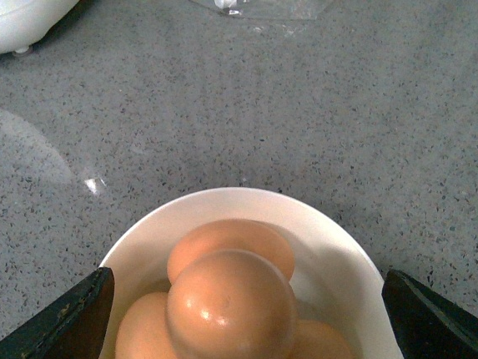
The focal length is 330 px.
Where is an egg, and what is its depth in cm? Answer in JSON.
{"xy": [231, 315], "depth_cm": 8.9}
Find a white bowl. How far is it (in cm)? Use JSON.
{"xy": [337, 283], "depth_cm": 14.0}
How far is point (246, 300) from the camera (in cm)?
9.0
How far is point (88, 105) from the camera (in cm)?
26.0
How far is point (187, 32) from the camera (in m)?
0.305
